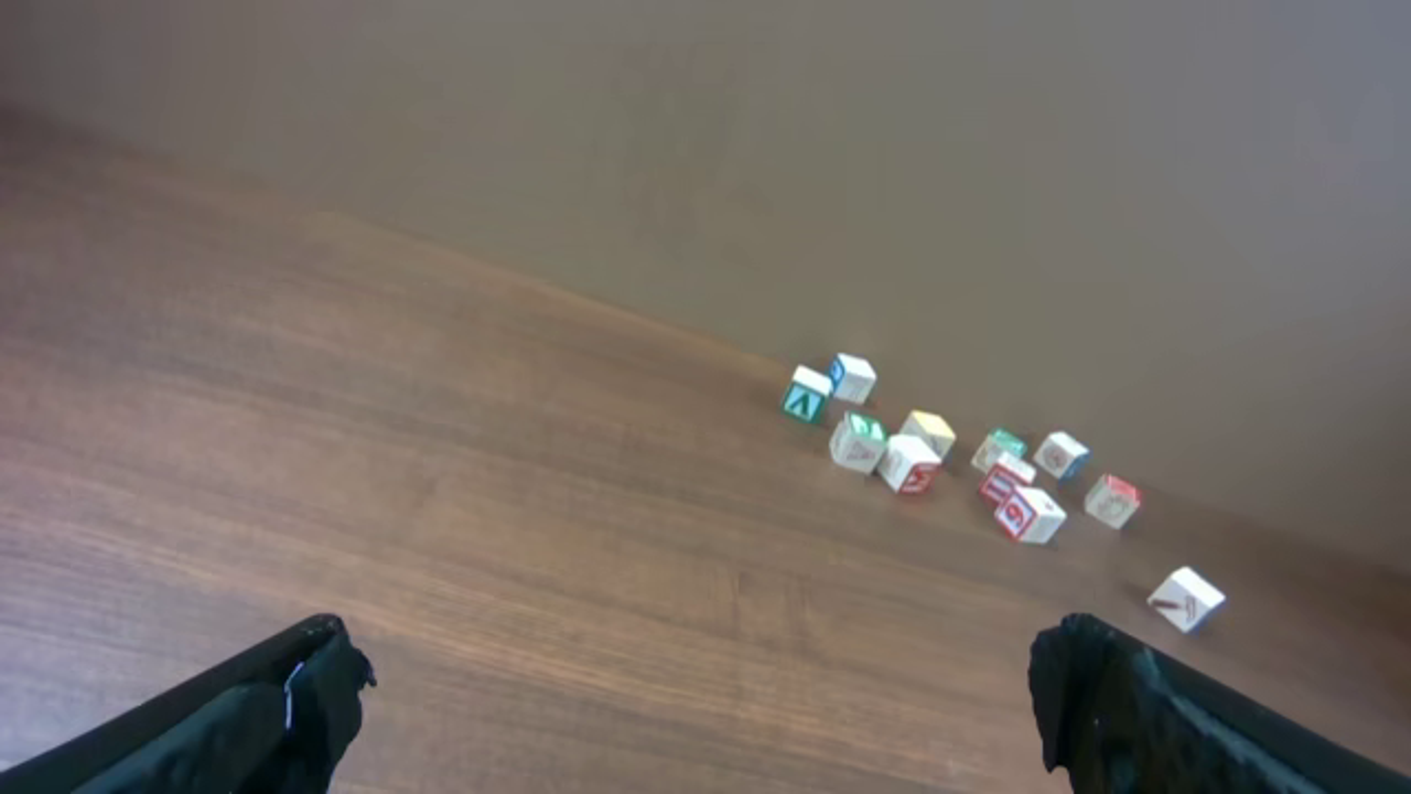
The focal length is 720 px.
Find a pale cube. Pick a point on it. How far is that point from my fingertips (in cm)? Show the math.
Where the fingertips would meet: at (699, 652), depth ≈ 9.5 cm
Pale cube: at (909, 466), depth ≈ 51.4 cm
Ahead = object depth - fingertip depth = 51.4 - 9.5 = 41.9 cm
Right of the fingertips ≈ 14.6 cm
Down from the fingertips ≈ 1.5 cm
Total distance = √(ahead² + right² + down²) = √(41.9² + 14.6² + 1.5²) = 44.4 cm
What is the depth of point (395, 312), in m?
0.488
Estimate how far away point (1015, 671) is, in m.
0.403
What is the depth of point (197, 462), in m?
0.318
